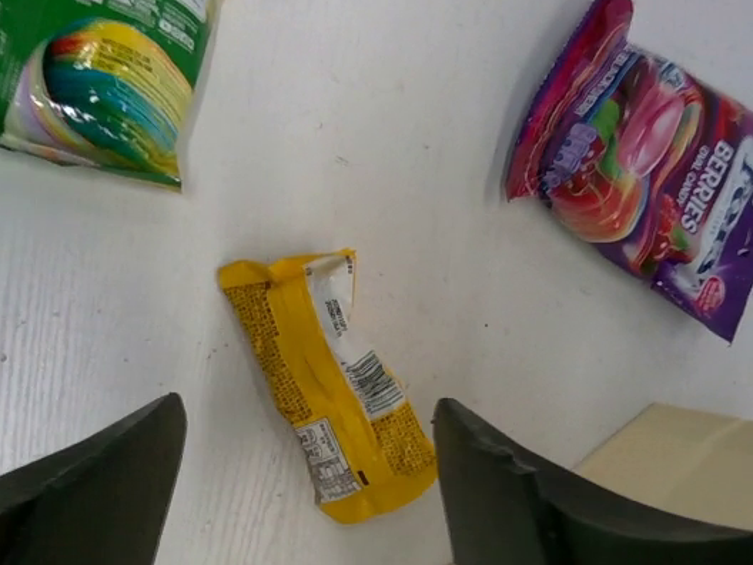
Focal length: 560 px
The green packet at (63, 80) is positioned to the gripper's left.
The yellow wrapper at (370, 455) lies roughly 10.9 centimeters from the fingertips.
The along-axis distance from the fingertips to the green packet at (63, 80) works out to 13.1 centimeters.
